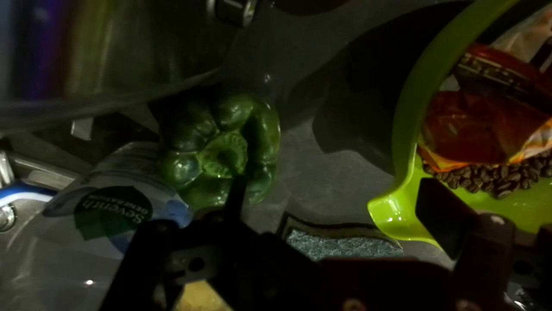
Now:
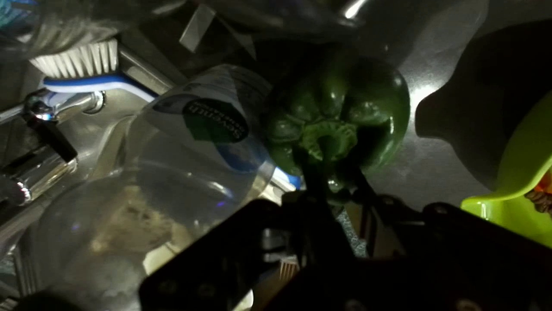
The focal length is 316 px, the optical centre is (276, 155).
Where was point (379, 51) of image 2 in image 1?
[259, 89]
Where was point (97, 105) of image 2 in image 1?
[9, 220]
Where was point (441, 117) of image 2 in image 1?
[338, 130]
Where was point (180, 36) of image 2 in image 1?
[71, 128]
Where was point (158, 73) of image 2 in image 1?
[61, 170]
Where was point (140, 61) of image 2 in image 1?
[40, 164]
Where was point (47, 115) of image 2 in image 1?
out of view
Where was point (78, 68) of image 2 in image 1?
out of view
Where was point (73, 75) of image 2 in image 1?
out of view
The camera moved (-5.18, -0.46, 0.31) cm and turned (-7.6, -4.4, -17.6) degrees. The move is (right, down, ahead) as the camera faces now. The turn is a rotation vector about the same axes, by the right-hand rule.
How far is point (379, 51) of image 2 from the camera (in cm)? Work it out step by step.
Match in image 1: (259, 89)
Lens distortion: small
Without the rotation = (259, 89) rotated by (7.6, 4.4, 17.6) degrees = (311, 46)
Shift in x = 311 - 379 = -68 px
Pixels from centre = 311 - 276 = 35 px
Depth = (focal length * move right - pixels from centre * move ahead) / shift = (316 * (-5.18) - 35 * 0.31) / (-68) = (-1636.88 - 10.85) / (-68) = -1647.73 / (-68) = 24.2 cm
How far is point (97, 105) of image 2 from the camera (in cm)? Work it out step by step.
Match in image 1: (9, 220)
Lens distortion: small
Without the rotation = (9, 220) rotated by (7.6, 4.4, 17.6) degrees = (48, 101)
Shift in x = 48 - 97 = -49 px
Pixels from centre = 48 - 276 = -228 px
Depth = (focal length * move right - pixels from centre * move ahead) / shift = (316 * (-5.18) - (-228) * 0.31) / (-49) = (-1636.88 - (-70.68)) / (-49) = -1566.2 / (-49) = 32.0 cm
